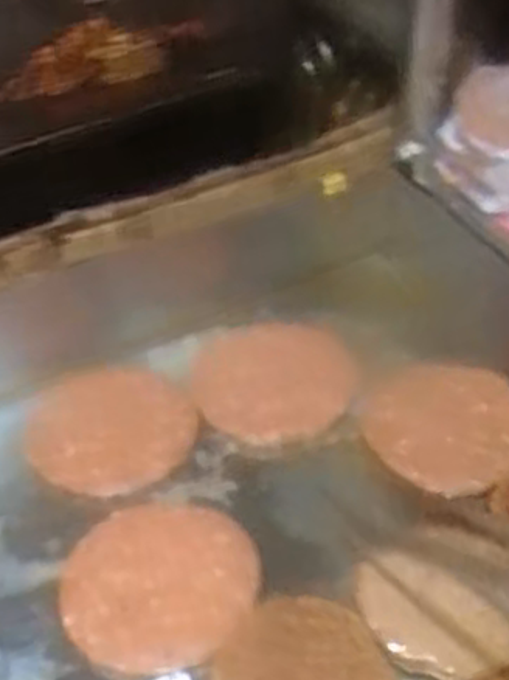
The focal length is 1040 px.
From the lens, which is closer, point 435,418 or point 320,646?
point 320,646

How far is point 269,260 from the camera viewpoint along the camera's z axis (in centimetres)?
70.3

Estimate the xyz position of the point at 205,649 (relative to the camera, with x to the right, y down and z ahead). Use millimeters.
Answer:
(-25, 156, 518)

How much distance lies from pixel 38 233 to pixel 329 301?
201 mm

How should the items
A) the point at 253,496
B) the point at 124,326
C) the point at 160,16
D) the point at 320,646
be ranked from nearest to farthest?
the point at 320,646 → the point at 253,496 → the point at 124,326 → the point at 160,16

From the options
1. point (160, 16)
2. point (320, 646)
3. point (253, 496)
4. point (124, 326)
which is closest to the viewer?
point (320, 646)

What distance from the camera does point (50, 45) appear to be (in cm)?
91.0

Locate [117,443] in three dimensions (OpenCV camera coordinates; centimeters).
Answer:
(-8.2, 6.2, 61.9)

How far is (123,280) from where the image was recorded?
2.174 ft

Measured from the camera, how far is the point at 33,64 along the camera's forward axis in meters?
0.919

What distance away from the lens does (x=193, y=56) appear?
933mm

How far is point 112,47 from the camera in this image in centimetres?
92.2

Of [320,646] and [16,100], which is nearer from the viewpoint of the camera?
[320,646]

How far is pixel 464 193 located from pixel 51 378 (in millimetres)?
289

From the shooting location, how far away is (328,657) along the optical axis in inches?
19.96

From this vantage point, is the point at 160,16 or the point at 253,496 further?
the point at 160,16

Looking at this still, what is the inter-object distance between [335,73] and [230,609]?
57.5 cm

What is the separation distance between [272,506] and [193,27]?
0.497m

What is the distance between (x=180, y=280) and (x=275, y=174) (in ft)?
0.325

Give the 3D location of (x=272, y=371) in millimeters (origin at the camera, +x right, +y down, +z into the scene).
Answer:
(11, 20, 650)

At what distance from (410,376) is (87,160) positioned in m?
0.420

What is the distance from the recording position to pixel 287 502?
59.8 cm

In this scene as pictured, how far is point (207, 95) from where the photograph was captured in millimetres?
941
